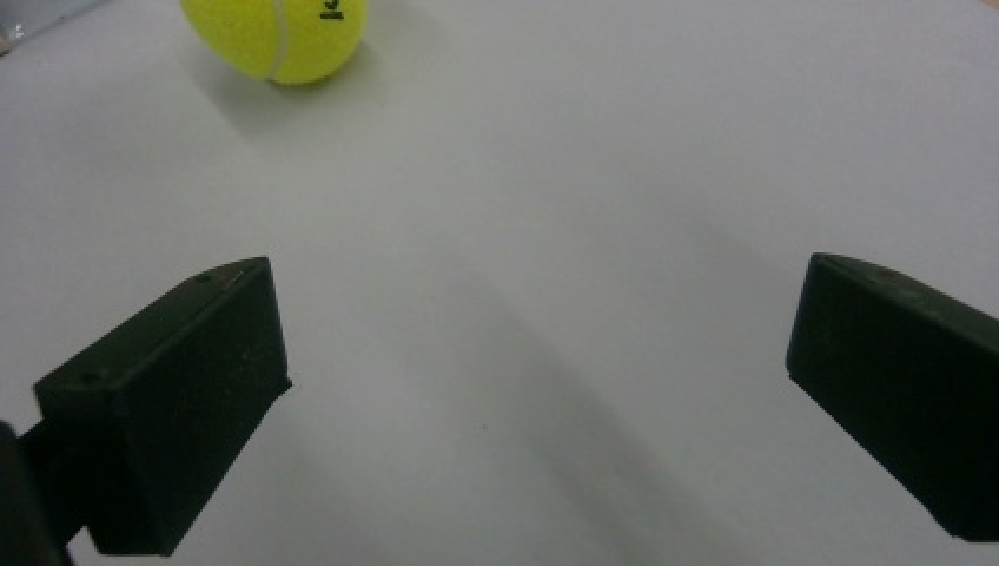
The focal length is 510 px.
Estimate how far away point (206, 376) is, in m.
0.07
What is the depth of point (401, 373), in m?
0.16
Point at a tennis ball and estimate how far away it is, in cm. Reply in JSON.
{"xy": [286, 41], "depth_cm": 18.3}
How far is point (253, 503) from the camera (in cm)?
14.5
